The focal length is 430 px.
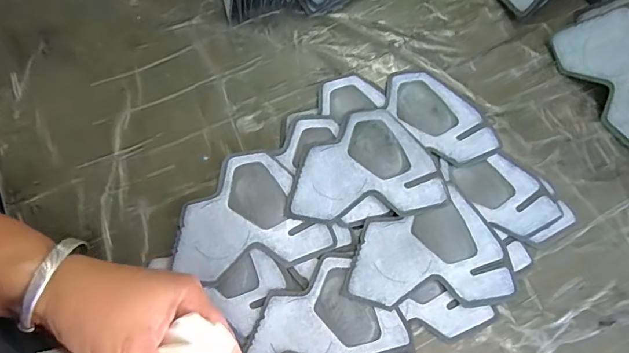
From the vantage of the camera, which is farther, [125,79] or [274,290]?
[125,79]

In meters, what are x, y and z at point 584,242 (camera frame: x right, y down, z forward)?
(0.217, 0.053, 0.344)

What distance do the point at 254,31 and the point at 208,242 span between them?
0.678 ft

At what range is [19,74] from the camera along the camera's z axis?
0.393 meters

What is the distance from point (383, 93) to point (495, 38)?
0.129m

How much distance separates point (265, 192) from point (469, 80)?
0.703 feet

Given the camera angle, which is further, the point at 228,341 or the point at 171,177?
the point at 171,177

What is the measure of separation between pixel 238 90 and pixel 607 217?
1.091 ft

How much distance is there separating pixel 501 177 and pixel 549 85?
10.8cm

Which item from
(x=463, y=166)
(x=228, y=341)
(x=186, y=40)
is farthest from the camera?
(x=186, y=40)

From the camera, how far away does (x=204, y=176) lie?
36.1 cm

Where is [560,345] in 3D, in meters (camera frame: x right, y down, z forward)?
(0.184, 0.126, 0.320)

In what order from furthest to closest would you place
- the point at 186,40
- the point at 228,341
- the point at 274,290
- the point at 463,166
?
the point at 186,40 → the point at 463,166 → the point at 274,290 → the point at 228,341

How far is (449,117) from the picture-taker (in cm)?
37.8

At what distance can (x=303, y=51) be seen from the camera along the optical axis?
404mm

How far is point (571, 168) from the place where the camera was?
36.5 cm

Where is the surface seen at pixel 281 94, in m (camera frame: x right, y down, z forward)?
(-0.030, -0.076, 0.393)

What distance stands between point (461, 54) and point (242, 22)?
0.691ft

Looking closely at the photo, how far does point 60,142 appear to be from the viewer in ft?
1.215

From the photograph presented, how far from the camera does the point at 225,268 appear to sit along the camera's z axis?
1.093 ft

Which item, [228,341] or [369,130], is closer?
[228,341]

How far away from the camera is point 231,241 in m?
0.337

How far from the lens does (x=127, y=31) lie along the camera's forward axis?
0.405 m
